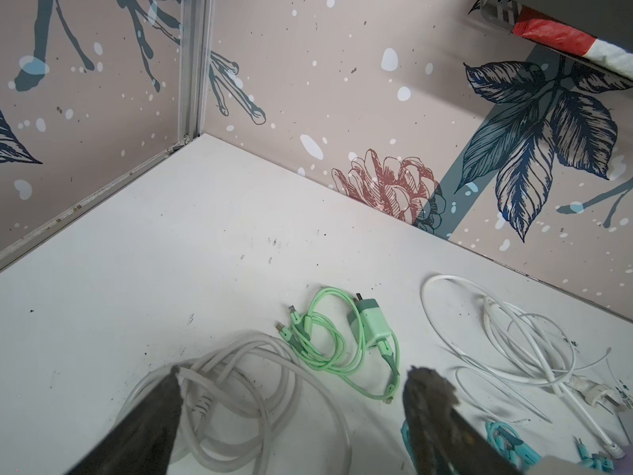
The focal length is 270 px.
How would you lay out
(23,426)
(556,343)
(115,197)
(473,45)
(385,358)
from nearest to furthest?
(23,426) → (385,358) → (115,197) → (473,45) → (556,343)

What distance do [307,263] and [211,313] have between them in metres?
0.160

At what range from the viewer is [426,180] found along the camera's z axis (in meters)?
0.593

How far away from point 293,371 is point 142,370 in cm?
14.5

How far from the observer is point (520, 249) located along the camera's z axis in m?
0.648

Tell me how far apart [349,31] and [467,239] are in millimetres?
480

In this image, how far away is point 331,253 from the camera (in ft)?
1.449

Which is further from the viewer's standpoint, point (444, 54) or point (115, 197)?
point (444, 54)

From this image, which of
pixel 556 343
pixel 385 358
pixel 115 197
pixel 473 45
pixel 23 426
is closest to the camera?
pixel 23 426

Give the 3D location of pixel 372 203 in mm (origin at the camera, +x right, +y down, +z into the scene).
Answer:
(127, -75, 635)

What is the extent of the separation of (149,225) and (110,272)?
0.081 m

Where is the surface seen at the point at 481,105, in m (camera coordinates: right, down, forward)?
(0.293, -0.221, 0.507)

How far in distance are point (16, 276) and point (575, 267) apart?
0.960 meters

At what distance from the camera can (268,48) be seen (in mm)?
491

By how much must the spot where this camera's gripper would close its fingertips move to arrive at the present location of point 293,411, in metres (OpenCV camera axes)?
(-0.013, 0.109, 0.167)

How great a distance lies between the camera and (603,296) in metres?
0.678

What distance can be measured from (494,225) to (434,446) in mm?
655

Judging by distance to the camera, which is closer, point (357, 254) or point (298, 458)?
point (298, 458)

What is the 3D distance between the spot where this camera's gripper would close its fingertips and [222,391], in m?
0.189

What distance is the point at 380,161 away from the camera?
0.584m

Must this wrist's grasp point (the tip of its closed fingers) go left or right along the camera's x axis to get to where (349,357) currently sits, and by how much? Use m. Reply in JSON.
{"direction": "right", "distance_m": 0.048}

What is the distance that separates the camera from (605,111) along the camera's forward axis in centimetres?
48.7

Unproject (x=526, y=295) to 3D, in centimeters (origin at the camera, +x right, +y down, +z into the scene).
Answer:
(40.8, 10.5, 57.1)

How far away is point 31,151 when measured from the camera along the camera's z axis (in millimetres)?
283

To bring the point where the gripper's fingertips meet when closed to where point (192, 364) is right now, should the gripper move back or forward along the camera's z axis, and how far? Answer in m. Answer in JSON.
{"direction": "forward", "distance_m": 0.157}

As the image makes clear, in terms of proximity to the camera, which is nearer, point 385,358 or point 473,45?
point 385,358

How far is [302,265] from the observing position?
398 mm
